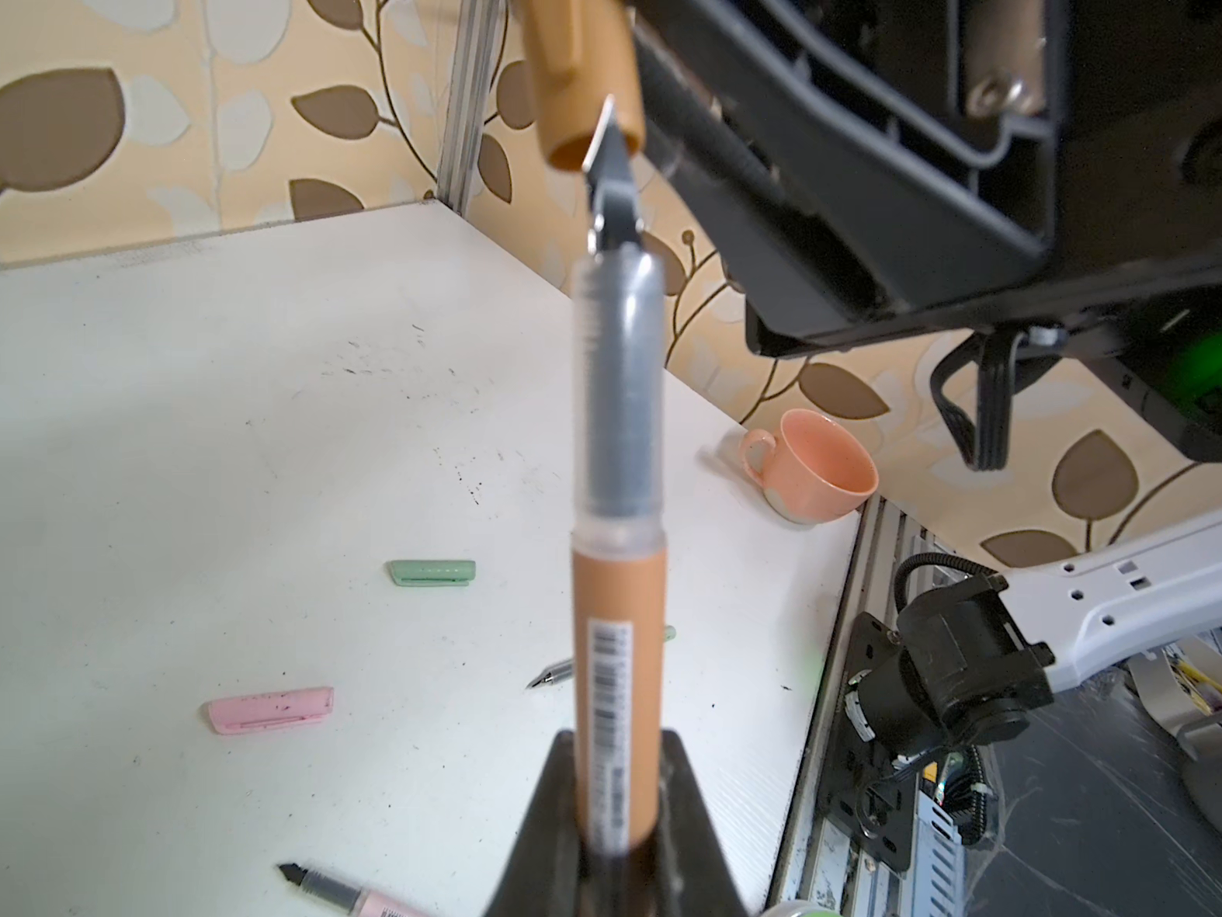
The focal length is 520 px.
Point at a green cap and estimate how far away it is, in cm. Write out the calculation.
Location: (431, 571)
Endpoints: (387, 573), (475, 573)
Size in the image = 475 - 387 = 88 px
True size ≈ 5.9 cm
Depth = focal length × true size / size in the image = 520 × 5.9 / 88 = 34.9 cm
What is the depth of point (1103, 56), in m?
0.077
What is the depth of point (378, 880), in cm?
26.3
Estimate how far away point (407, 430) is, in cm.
45.5
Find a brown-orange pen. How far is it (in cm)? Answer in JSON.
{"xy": [617, 645], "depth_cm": 6.3}
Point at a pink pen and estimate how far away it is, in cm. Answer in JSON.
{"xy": [365, 897], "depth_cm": 25.2}
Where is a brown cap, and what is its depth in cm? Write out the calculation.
Location: (578, 80)
Endpoints: (531, 88), (637, 73)
Size in the image = √((637 - 531)² + (88 - 73)²) = 107 px
True size ≈ 1.3 cm
Depth = focal length × true size / size in the image = 520 × 1.3 / 107 = 6.3 cm
